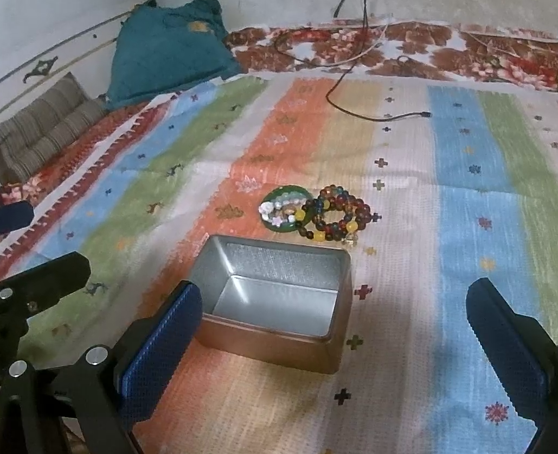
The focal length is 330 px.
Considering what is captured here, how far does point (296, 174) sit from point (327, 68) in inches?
18.34

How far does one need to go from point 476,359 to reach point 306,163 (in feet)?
1.214

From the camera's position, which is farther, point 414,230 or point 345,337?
point 414,230

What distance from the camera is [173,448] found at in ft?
0.756

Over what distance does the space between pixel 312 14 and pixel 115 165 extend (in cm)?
81.9

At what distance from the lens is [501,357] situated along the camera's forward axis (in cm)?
7.5

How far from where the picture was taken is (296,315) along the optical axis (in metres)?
0.319

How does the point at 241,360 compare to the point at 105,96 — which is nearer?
the point at 241,360

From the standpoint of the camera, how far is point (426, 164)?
1.489 feet

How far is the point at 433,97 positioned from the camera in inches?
23.80

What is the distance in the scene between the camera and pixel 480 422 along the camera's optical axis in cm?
20.1

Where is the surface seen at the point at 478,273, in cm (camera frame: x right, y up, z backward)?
(20.9, -5.5, -30.7)

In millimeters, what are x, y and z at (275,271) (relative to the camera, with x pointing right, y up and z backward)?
(-4, -45, -339)

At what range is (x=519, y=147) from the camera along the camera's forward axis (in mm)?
442

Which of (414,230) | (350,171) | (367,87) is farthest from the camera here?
(367,87)

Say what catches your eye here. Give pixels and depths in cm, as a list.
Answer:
- striped cloth [476, 220]: 35.5 cm

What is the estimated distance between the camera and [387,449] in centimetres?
20.6

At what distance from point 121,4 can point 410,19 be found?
1.066 metres
